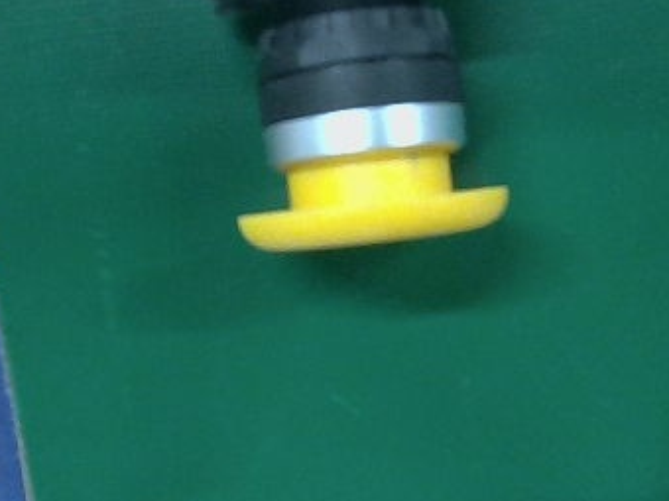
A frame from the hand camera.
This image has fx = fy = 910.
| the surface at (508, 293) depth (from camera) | 5.8 inches |
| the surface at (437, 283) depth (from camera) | 5.8 inches |
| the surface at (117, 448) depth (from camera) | 6.1 inches |
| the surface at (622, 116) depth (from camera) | 5.5 inches |
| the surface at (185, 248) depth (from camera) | 5.9 inches |
